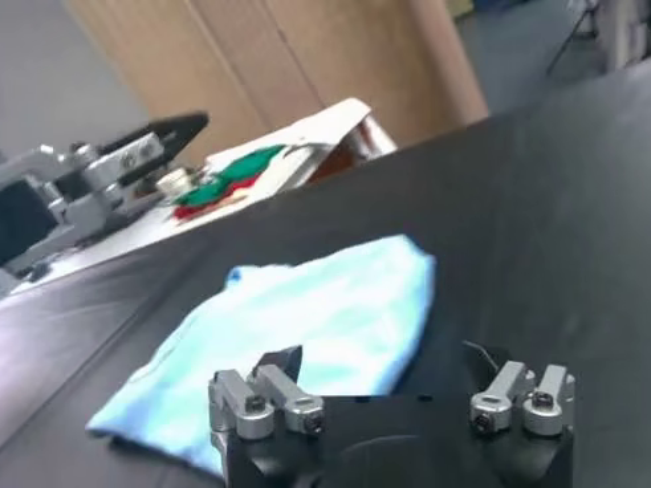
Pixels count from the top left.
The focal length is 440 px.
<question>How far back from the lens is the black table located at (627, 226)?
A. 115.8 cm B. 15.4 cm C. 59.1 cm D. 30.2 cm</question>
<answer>D</answer>
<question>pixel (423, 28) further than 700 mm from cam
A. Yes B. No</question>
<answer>A</answer>
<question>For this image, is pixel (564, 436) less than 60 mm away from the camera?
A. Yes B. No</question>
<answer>B</answer>
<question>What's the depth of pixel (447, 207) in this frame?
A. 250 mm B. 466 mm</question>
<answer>B</answer>
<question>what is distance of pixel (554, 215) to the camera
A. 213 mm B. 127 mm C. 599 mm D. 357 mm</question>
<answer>D</answer>
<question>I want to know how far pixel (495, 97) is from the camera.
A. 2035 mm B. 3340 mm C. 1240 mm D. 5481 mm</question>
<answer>B</answer>
